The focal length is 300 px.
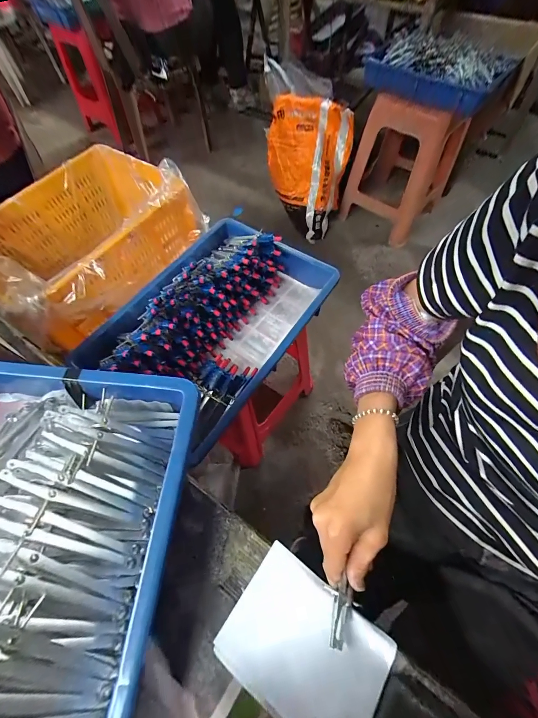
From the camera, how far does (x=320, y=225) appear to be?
1.274 m

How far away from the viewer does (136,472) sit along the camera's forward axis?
10.88 inches

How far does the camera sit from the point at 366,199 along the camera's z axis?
131.6 cm

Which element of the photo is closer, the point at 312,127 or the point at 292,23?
the point at 312,127

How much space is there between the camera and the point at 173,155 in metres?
1.689

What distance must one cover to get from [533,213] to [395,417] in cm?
19.9

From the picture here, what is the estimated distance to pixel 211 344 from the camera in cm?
56.2

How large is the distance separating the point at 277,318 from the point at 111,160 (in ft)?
2.261

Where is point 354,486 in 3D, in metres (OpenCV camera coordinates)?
(0.079, 0.118, 0.278)

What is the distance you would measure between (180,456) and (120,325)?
0.347 meters

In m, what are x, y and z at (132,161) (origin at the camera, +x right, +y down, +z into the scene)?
(-0.335, -0.485, 0.733)

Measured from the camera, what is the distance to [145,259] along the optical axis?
745 mm

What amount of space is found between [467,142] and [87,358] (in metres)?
1.543

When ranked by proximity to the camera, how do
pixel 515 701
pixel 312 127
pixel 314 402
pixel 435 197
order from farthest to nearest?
pixel 435 197
pixel 312 127
pixel 314 402
pixel 515 701

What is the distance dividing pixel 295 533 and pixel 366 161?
4.469 feet

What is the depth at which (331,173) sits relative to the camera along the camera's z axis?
1189 mm

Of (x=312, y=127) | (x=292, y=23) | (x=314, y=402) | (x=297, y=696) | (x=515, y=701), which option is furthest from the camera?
(x=292, y=23)

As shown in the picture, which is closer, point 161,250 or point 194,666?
point 194,666

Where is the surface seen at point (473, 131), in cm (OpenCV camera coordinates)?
(78.6, -87.3, 114.9)

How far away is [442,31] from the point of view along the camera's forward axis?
96.6 centimetres

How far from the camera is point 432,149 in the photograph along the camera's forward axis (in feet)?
3.308

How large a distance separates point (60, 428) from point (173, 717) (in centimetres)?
25.6

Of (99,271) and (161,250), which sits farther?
(161,250)
